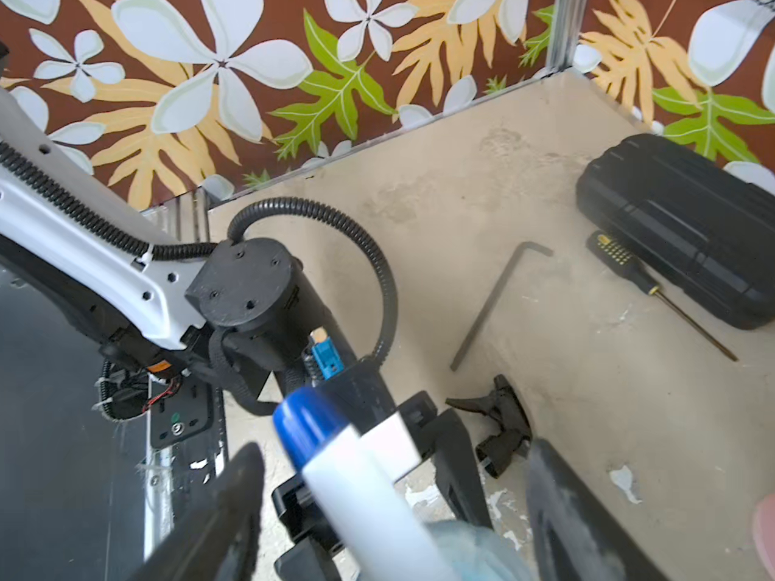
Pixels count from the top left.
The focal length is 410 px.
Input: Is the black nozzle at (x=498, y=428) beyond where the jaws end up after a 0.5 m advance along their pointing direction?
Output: No.
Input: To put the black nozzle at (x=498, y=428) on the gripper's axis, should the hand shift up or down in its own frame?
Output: Down.
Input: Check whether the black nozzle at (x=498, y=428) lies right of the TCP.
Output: Yes.
